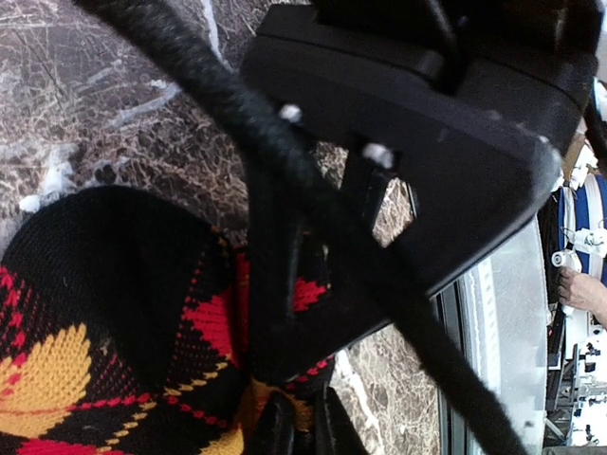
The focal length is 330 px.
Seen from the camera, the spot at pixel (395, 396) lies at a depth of 5.6 inches.
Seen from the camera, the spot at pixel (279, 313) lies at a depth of 3.0 inches.
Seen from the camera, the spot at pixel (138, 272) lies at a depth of 2.8 inches.
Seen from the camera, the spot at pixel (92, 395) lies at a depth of 2.1 inches.
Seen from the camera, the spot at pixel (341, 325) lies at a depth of 2.5 inches.
